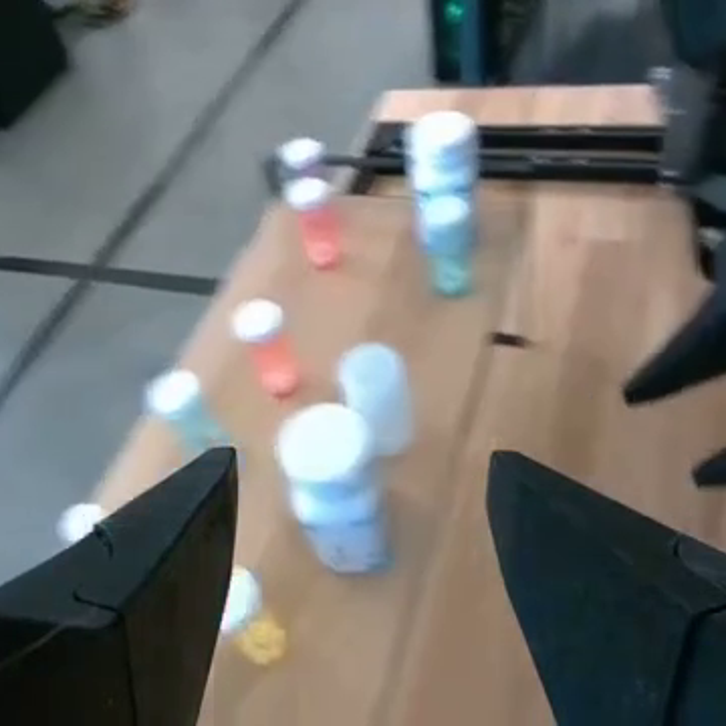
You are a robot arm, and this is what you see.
The along-axis distance from the fingertips to the white translucent bottle at (372,374) works out to 0.203 meters.
